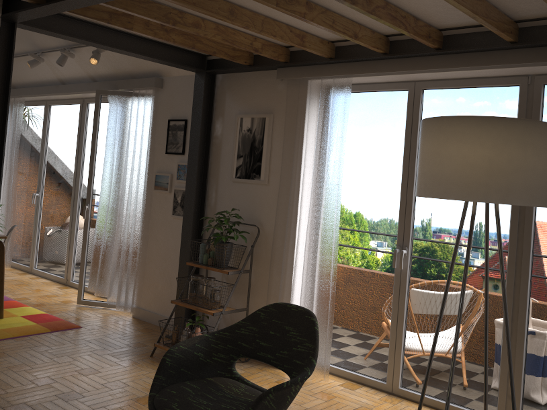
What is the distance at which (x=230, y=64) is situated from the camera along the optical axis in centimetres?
501

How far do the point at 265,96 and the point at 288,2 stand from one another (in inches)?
68.3

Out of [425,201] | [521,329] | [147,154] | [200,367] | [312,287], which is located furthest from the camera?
[147,154]

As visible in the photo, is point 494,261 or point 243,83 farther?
point 243,83

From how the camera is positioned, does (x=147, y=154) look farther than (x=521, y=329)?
Yes

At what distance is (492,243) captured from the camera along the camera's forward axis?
389 cm

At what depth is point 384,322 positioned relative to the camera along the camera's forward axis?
173 inches

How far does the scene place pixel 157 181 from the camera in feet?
18.9

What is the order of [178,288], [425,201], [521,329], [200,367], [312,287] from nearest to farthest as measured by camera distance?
[200,367]
[521,329]
[425,201]
[312,287]
[178,288]

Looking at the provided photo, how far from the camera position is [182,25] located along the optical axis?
3760 mm

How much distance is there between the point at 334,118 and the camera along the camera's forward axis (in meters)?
4.38

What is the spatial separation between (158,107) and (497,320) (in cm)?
365

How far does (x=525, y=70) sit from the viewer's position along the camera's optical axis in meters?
3.63

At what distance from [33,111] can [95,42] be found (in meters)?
4.14

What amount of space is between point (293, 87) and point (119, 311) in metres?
3.03

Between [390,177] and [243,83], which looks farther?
[243,83]

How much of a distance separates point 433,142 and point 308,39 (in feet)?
7.42

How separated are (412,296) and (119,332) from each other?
264 centimetres

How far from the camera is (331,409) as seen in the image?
397 centimetres

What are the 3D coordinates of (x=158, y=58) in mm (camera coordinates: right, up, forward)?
(-931, 1185, 4743)

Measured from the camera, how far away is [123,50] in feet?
14.7

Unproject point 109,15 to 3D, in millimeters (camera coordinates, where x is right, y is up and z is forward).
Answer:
(-1062, 1226, 3793)

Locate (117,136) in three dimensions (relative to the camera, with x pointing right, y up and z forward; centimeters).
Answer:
(-159, 70, 606)
